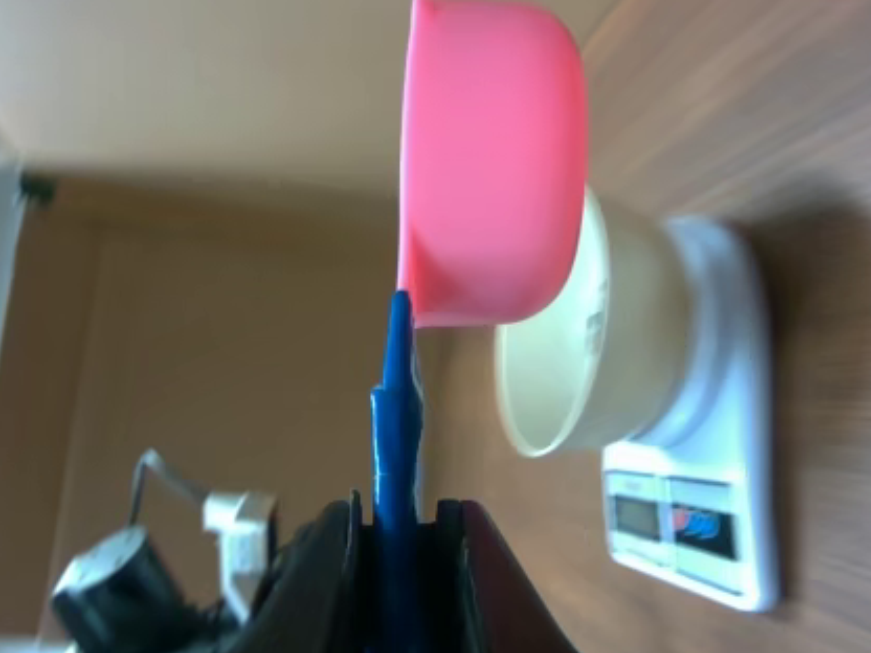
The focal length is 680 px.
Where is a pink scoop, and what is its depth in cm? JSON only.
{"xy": [493, 95], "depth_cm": 12.9}
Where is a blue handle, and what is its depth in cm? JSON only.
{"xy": [396, 398], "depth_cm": 9.1}
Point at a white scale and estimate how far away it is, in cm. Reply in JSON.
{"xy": [689, 513], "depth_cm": 38.1}
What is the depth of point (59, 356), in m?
1.150
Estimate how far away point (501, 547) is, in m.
0.077
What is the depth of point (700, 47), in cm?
46.9
